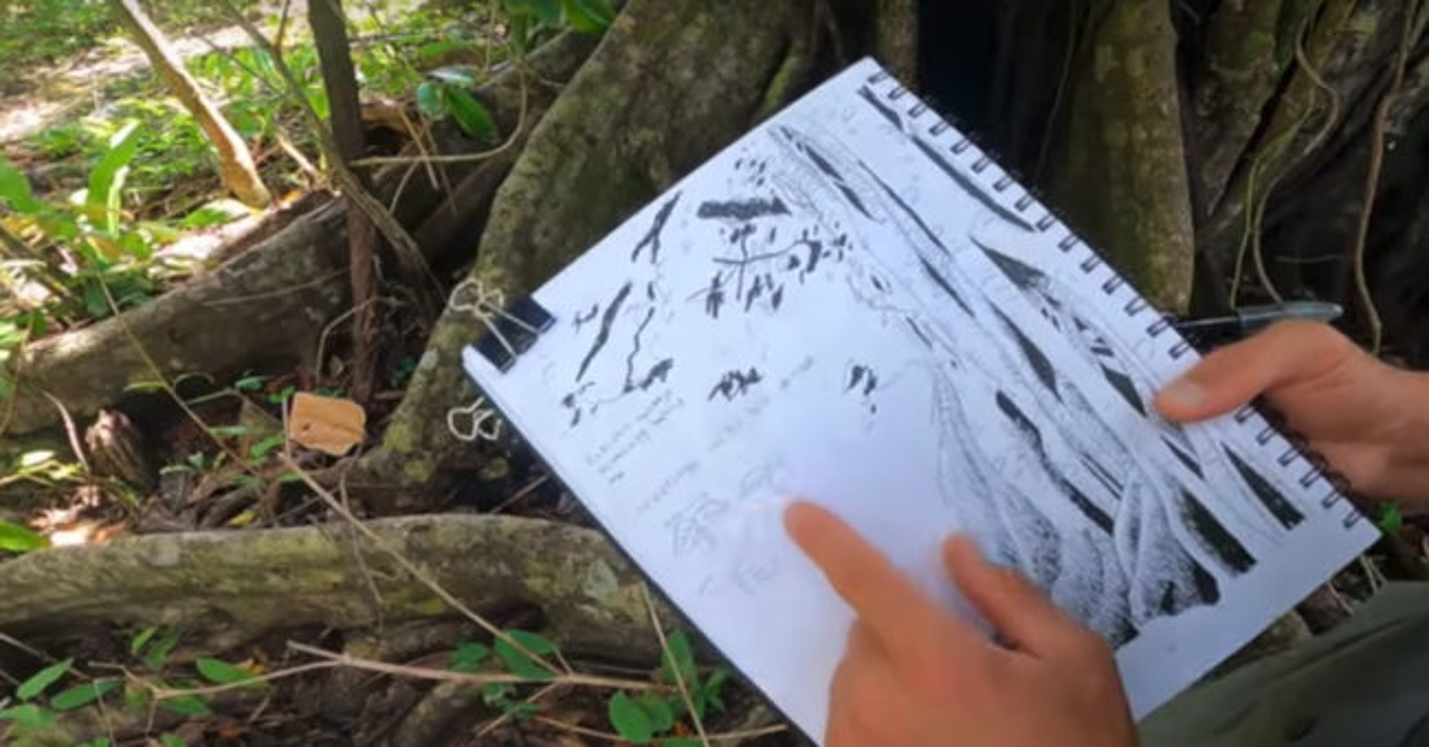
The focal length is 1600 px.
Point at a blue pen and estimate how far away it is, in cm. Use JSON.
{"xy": [1256, 319], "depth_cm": 54.2}
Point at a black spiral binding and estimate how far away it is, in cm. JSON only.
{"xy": [1135, 304], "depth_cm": 51.0}
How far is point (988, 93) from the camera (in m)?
0.809
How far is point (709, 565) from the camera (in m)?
0.484
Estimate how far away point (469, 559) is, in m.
0.767
